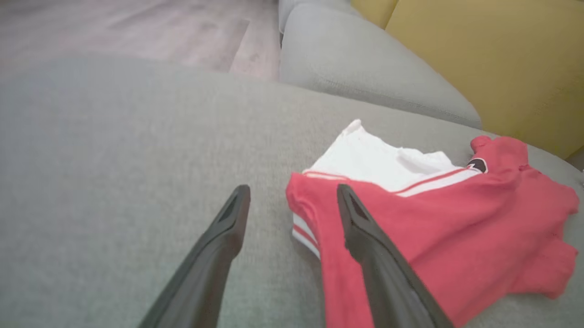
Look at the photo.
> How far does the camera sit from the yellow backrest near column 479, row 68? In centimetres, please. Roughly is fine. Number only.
72
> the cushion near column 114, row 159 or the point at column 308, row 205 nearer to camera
point at column 308, row 205
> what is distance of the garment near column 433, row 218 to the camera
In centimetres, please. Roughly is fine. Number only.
15
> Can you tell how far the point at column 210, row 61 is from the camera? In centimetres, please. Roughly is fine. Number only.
119
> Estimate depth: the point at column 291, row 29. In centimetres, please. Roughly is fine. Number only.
96
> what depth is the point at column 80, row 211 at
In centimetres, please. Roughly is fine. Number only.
13
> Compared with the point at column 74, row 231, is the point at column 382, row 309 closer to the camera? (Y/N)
Y
